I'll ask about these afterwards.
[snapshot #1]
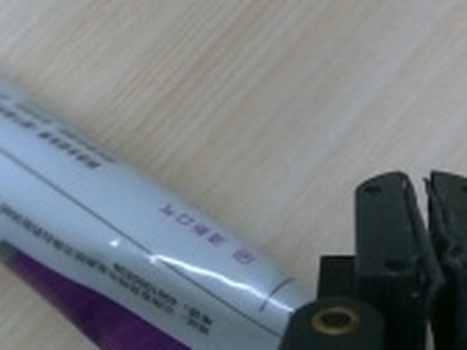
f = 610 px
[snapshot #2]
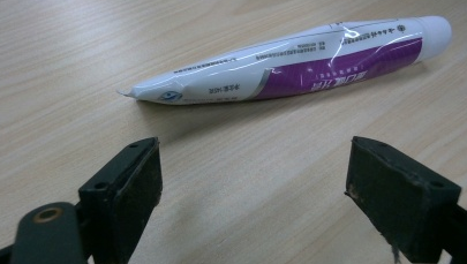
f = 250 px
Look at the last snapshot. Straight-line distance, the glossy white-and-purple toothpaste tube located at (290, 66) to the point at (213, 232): 0.097 m.
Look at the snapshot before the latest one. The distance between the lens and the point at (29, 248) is 0.135 m.
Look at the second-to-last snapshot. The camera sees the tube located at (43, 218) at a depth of 0.132 m.
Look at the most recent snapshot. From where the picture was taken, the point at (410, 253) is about 0.065 m away.
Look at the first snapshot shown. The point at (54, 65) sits 0.168 m from the camera.
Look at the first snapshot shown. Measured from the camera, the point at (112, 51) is 0.164 m away.
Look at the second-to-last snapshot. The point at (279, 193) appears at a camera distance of 0.137 m.
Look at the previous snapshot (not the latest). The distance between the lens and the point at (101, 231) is 0.128 m.
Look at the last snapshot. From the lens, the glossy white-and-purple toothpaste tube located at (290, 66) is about 0.142 m away.
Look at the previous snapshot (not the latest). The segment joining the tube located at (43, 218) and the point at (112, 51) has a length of 0.052 m.
